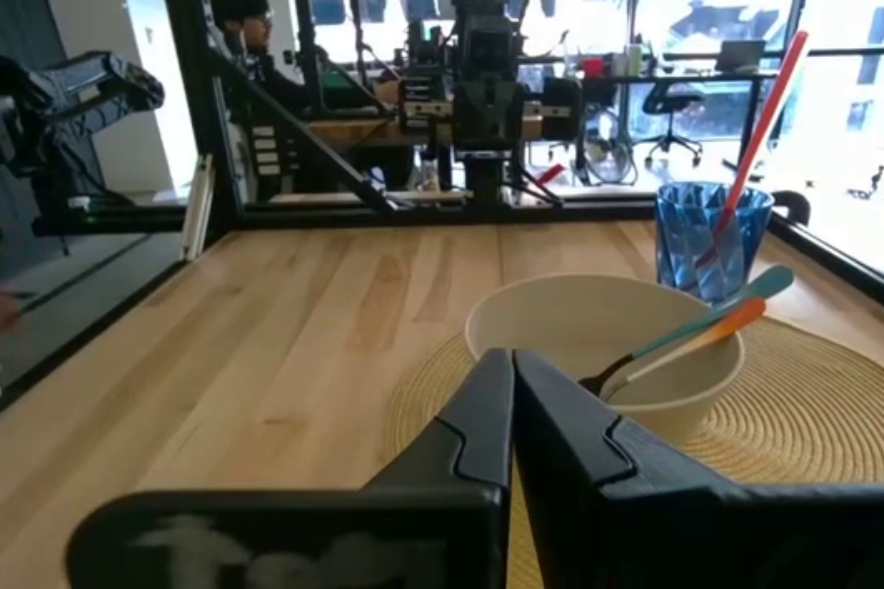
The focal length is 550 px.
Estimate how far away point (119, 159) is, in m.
3.573
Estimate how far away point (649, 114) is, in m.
4.001
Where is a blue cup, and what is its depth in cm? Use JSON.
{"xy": [678, 216], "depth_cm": 42.4}
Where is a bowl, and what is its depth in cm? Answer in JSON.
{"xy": [581, 319], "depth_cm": 41.7}
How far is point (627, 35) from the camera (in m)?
4.086
